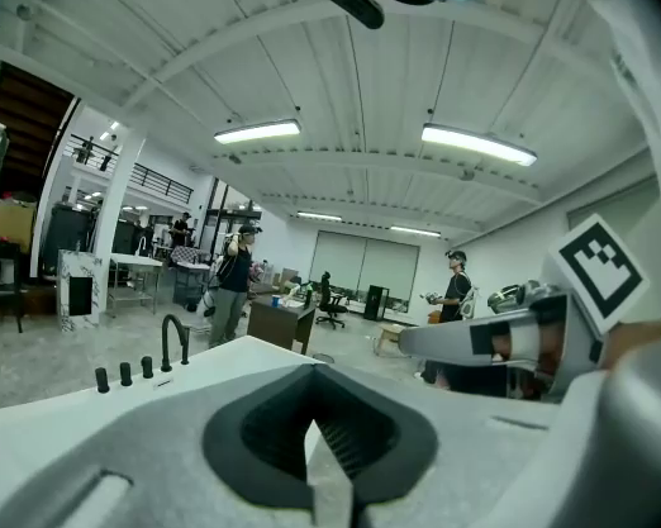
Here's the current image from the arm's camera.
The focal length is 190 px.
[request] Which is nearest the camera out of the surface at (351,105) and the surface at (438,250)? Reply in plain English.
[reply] The surface at (351,105) is nearer.
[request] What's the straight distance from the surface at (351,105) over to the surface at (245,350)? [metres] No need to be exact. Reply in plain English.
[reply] They're about 2.4m apart.
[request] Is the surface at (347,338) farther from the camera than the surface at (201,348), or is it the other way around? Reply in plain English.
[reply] I'd go with the surface at (347,338).
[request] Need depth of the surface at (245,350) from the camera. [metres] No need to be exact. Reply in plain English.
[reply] The depth is 1.1m.
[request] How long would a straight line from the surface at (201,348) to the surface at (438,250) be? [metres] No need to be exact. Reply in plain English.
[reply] It comes to 6.3m.
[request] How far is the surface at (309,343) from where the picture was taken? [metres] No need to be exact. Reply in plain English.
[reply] Depth: 2.8m.
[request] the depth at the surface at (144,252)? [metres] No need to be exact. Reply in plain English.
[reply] 2.2m from the camera.
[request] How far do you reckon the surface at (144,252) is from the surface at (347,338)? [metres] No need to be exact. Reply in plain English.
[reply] I get 3.8m.
